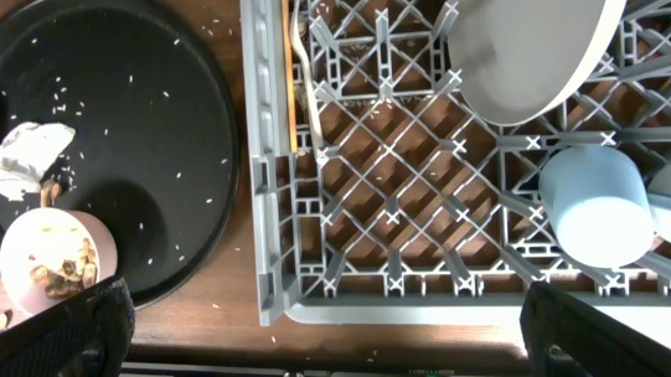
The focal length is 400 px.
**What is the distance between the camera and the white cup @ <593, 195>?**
approx. 11 in

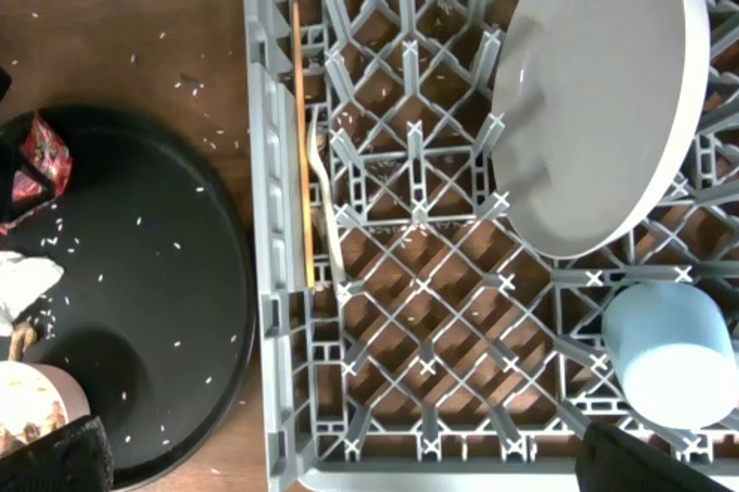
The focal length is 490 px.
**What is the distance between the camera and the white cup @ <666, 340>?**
approx. 11 in

